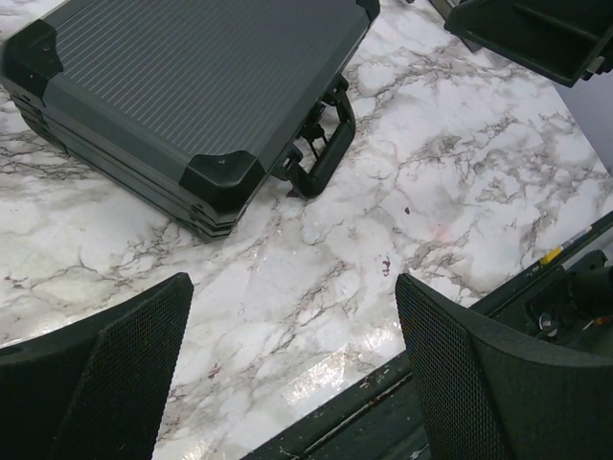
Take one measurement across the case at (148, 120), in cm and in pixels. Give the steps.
True span ≈ 32.5 cm
Edges: (25, 120), (353, 120)
Span in pixels = 353 − 25 = 328 px
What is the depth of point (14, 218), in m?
0.316
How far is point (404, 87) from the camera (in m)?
0.541
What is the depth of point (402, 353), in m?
0.410
